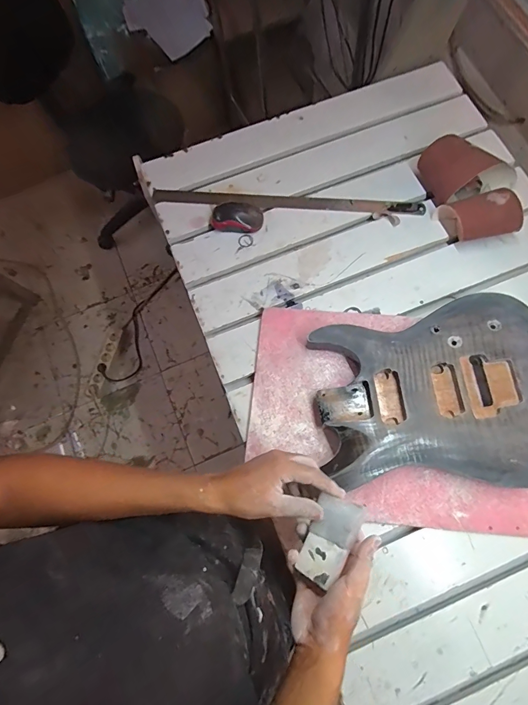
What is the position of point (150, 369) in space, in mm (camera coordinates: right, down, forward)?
(-448, 74, 1526)

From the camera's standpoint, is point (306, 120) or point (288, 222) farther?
point (306, 120)

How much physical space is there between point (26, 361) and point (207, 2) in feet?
5.085

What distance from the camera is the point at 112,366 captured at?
1499 mm

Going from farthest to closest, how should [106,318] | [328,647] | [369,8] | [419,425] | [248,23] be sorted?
[106,318]
[248,23]
[369,8]
[419,425]
[328,647]

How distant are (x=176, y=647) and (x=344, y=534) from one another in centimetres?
20.0

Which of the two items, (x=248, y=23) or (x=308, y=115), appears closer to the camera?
(x=308, y=115)

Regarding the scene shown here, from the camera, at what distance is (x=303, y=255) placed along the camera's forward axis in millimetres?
697

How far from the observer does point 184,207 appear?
760 millimetres

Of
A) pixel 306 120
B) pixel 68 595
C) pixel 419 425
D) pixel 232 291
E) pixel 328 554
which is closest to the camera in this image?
pixel 68 595

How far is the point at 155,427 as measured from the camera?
1.439 m

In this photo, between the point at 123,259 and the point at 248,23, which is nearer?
the point at 248,23

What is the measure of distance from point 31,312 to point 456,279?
5.364ft

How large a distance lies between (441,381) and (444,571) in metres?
0.279

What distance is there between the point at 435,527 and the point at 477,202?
0.540 meters

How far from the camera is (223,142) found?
2.631ft

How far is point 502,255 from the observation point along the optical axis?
0.652m

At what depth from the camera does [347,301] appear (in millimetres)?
656

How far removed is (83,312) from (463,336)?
148.6 cm

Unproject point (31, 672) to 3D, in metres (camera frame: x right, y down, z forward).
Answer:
(-0.127, 0.177, 0.204)

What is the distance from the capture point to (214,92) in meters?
1.586

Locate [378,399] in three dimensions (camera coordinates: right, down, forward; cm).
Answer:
(18.0, 7.4, 55.7)

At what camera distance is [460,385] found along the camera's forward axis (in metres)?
0.533
